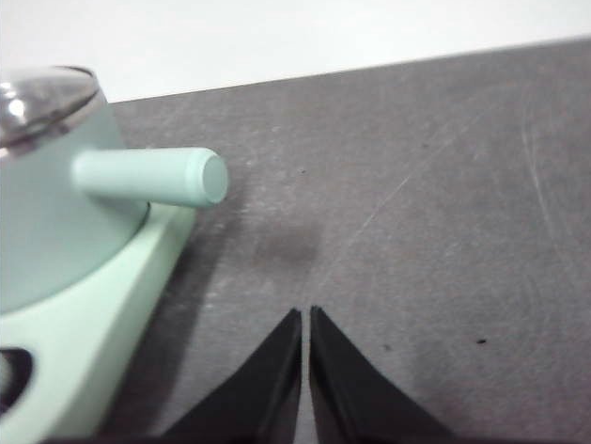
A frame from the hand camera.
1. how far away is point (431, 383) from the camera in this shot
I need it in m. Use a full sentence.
The z-distance from the camera to point (431, 383) is 0.224 m.
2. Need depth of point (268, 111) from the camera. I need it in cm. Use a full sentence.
The z-distance from the camera to point (268, 111) is 58.1 cm.
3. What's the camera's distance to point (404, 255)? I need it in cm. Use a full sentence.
The z-distance from the camera to point (404, 255) is 30.5 cm.
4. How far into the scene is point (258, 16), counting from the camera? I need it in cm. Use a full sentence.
Point (258, 16) lies at roughly 64.1 cm from the camera.
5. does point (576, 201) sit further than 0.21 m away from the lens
yes
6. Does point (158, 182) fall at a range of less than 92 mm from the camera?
no
